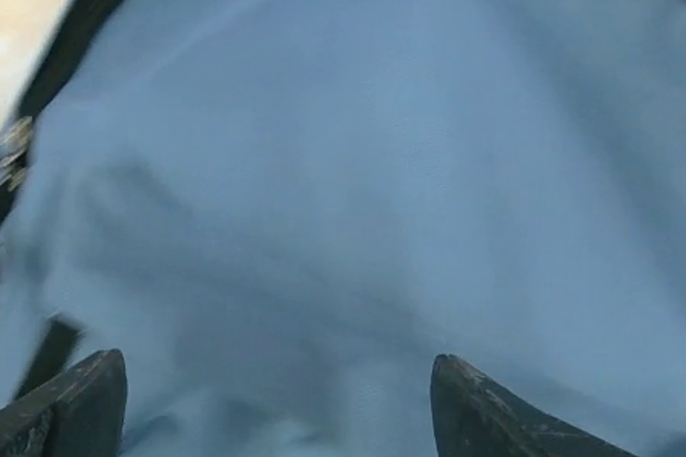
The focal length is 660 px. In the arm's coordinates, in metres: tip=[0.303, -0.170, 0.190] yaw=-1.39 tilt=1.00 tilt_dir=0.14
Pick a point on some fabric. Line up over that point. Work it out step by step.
Fabric: at (379, 196)
Going straight down, the gripper lands at: (259, 374)
Gap right in the image ≈ 0.041 m
Gap up in the image ≈ 0.062 m
Image right, in the arm's axes = (cos(yaw), sin(yaw)) = (cos(-1.39), sin(-1.39)) = (0.180, -0.984)
Image up, in the arm's axes = (-sin(yaw), cos(yaw)) = (0.984, 0.180)
Move = gap right · image right + gap up · image up = 0.041 · (0.180, -0.984) + 0.062 · (0.984, 0.180) = (0.068, -0.029) m
Target = tip + move = (0.303, -0.170) + (0.068, -0.029) = (0.371, -0.199) m
Distance to move = √(0.068² + (-0.029)²) = 0.074 m
Already lined up (within 0.02 m)? 0.074 ≥ 0.02, so no
